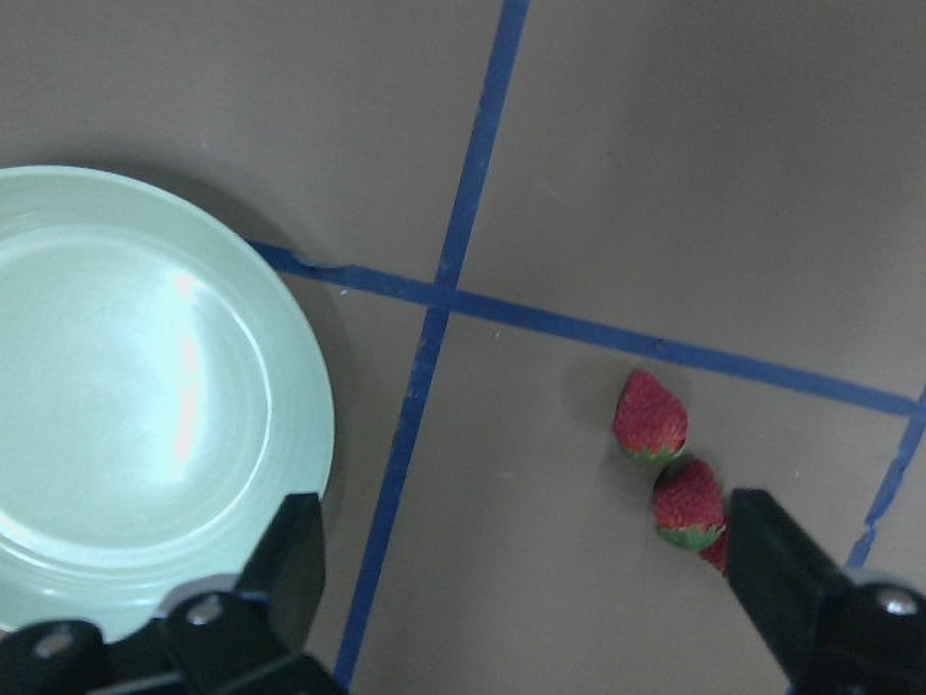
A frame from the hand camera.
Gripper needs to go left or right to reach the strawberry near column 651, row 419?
right

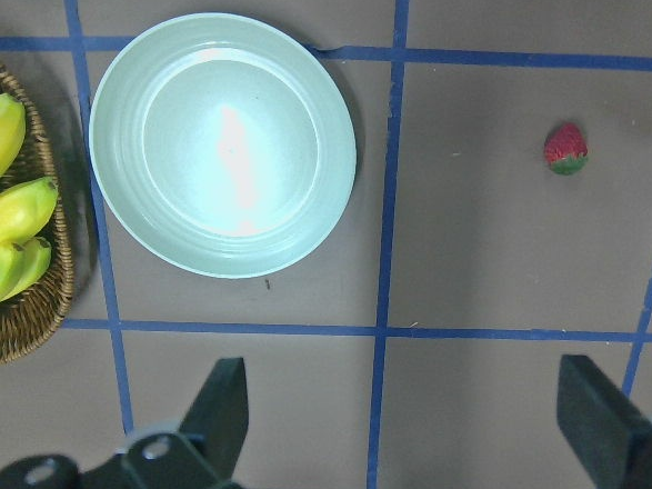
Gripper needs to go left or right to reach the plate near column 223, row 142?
left

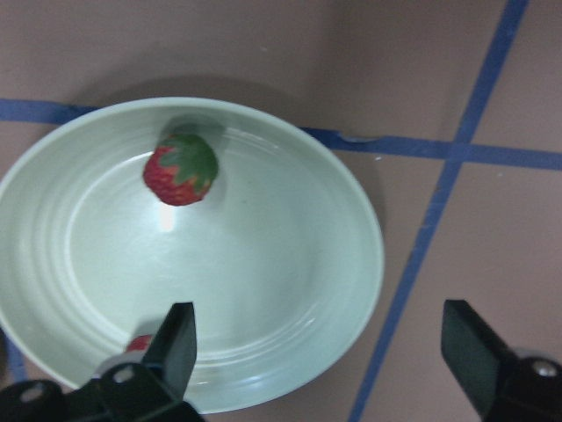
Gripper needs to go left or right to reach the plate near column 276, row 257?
left

